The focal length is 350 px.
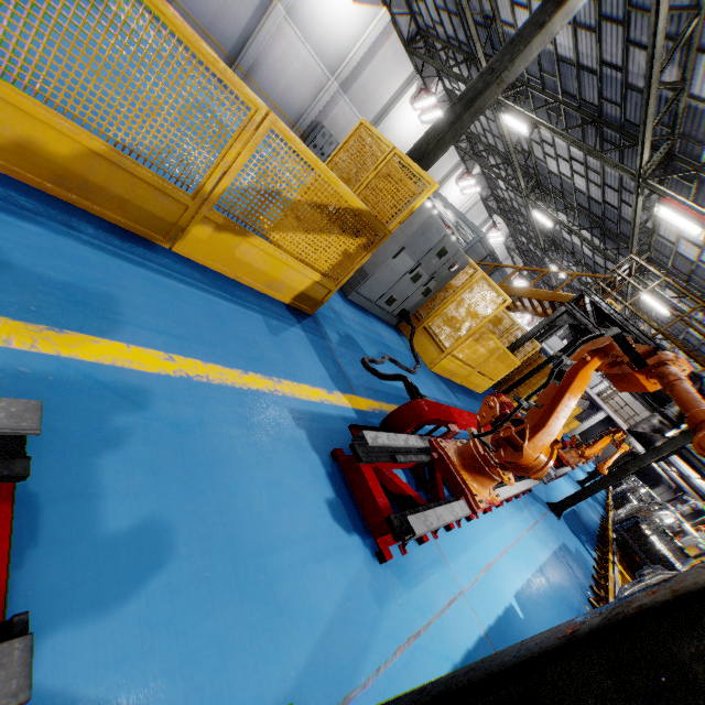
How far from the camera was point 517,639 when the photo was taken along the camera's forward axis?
124 inches

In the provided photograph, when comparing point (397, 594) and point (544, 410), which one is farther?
point (544, 410)

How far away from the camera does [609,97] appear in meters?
11.7

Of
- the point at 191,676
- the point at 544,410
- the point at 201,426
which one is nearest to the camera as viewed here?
the point at 191,676

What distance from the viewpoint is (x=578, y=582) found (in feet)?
18.3

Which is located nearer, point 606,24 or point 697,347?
point 606,24

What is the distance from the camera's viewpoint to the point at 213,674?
54.4 inches

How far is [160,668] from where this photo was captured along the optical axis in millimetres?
1282

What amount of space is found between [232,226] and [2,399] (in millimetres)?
2609

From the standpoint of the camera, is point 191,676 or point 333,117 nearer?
point 191,676

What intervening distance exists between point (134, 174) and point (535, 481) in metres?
7.17

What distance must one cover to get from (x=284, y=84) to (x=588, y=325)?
18.7 m

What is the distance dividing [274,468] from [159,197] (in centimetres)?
239

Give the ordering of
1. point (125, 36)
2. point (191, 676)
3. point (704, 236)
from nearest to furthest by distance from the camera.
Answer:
point (191, 676) < point (125, 36) < point (704, 236)

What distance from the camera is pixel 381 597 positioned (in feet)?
7.55

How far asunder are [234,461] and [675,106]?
14.3 m

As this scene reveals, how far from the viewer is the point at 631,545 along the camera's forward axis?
29.8 feet

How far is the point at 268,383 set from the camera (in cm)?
298

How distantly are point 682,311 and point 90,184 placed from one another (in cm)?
2168

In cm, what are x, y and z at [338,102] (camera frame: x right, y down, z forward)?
(-79, -1426, 2014)

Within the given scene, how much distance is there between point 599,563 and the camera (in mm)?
7254

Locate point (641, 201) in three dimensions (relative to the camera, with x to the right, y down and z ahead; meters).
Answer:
(10.32, -5.40, 12.58)

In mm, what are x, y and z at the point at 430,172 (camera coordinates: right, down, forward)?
(5849, -13564, 26547)
